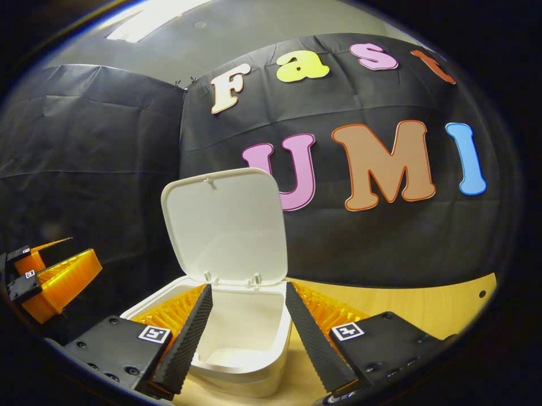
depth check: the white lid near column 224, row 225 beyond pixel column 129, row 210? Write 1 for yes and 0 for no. 0
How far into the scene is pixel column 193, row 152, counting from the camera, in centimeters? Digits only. 99.4
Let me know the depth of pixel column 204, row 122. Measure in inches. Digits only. 37.4
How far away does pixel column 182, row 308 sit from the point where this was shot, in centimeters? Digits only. 9.3
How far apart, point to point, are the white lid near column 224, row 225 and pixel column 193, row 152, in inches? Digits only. 35.4
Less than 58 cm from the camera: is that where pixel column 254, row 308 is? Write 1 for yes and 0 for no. 1
